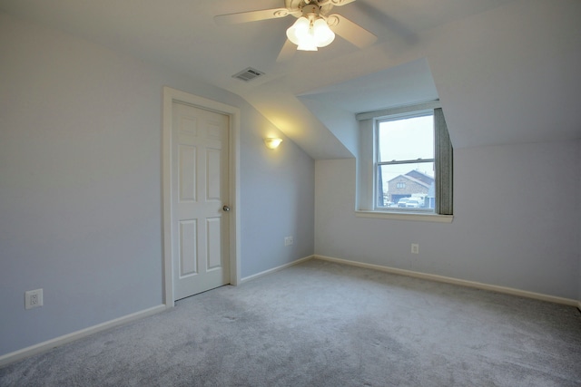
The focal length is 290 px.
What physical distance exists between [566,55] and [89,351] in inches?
153

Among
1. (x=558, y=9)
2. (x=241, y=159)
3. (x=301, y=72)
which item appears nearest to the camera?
(x=558, y=9)

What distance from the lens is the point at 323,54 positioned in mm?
2461

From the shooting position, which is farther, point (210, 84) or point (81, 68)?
point (210, 84)

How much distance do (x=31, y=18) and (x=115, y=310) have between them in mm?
2193

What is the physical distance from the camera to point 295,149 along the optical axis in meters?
4.20

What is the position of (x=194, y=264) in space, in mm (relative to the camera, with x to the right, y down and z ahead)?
(-1015, 750, 3053)

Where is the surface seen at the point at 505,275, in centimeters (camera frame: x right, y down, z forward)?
(231, 89, 310)

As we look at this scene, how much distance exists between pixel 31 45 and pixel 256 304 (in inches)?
105

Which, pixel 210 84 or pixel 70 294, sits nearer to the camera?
pixel 70 294

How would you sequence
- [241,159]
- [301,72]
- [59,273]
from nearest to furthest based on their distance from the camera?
[59,273]
[301,72]
[241,159]

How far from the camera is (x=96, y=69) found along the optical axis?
225 centimetres

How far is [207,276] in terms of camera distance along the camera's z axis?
3176 mm

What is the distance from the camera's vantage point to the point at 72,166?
2127 mm

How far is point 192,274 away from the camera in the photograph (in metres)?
3.04

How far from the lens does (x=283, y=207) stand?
4016mm

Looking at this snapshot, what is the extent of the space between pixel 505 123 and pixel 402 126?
1363 millimetres

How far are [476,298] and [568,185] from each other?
1407 millimetres

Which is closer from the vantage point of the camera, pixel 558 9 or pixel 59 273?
pixel 558 9

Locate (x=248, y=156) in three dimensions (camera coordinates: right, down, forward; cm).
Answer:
(-51, -45, 348)

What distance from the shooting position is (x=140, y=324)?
2.39 meters

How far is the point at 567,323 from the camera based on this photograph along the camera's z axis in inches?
94.4

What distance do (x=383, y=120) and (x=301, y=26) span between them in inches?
113
